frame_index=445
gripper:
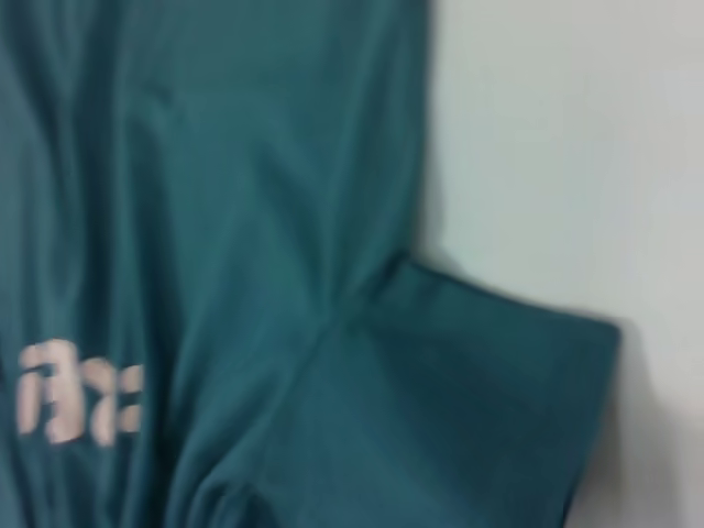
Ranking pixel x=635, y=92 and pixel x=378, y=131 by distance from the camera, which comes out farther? Pixel x=378, y=131.
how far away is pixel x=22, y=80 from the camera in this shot 43.0 cm.
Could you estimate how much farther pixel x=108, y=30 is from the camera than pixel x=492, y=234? 15.0 cm.
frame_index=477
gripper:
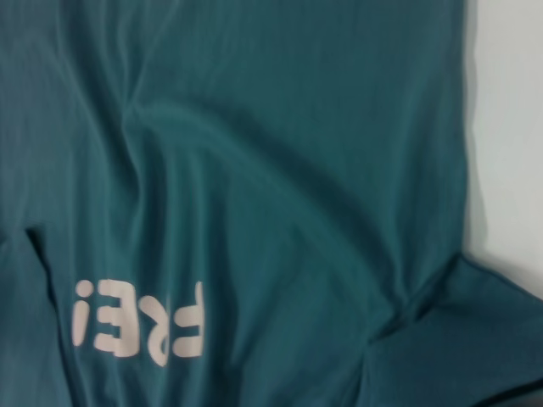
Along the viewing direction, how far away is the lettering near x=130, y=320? 37.5 cm.
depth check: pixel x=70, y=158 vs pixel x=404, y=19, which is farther Pixel x=70, y=158.
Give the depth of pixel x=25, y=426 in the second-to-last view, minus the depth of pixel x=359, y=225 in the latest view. 12.9 cm.
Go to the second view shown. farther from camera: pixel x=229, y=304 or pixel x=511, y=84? Pixel x=229, y=304.
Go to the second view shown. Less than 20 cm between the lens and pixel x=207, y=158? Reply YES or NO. NO.
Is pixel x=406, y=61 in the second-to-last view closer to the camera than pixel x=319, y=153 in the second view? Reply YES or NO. YES.
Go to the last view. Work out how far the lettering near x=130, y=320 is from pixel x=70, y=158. 16.3 cm.
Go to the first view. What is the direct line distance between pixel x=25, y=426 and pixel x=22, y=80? 21.7 cm.
